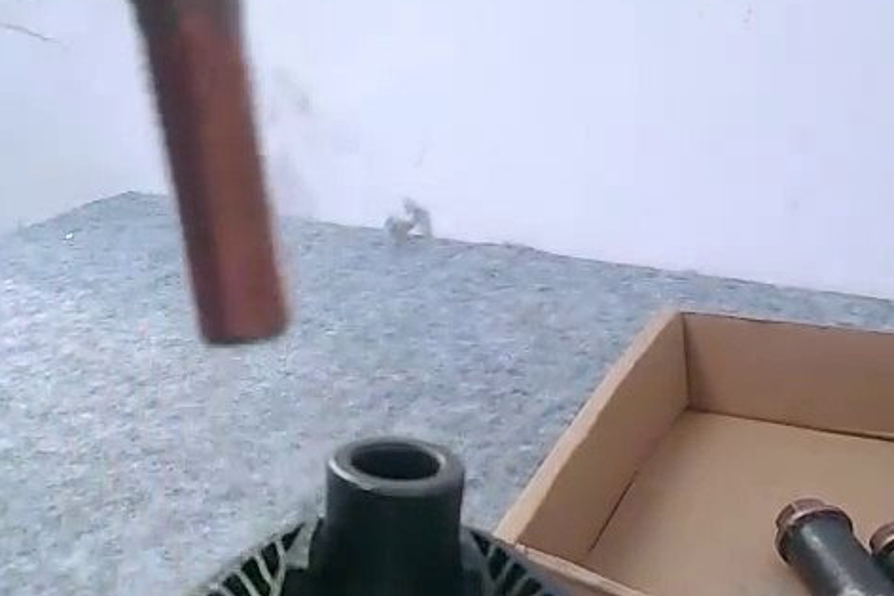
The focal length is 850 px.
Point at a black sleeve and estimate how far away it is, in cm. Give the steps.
Location: (389, 559)
Endpoints: (318, 578), (461, 580)
Apparent span = sqrt((461 - 318)^2 + (580 - 578)^2) = 143 px
Real span: about 1.9 cm
Depth = focal length * real span / apparent span = 850 * 1.9 / 143 = 11.3 cm
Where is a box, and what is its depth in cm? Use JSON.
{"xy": [631, 426], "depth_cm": 27.5}
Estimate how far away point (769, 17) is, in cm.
38.7
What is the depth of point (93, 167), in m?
0.716
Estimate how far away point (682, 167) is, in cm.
43.6
